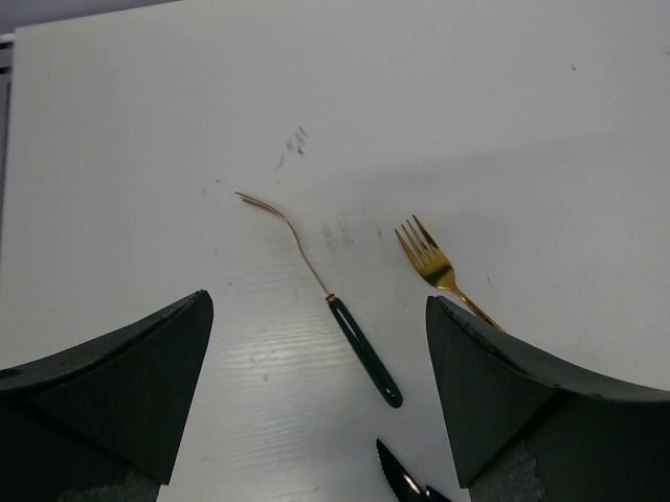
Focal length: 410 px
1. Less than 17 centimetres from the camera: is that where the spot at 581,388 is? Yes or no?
yes
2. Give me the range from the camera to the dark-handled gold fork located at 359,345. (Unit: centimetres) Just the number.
28.2
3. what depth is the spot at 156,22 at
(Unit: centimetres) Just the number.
37.2
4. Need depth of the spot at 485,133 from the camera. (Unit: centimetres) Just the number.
32.9
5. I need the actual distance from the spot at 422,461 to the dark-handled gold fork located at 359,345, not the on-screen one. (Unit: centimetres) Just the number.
8.5
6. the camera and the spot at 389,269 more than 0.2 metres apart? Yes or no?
yes
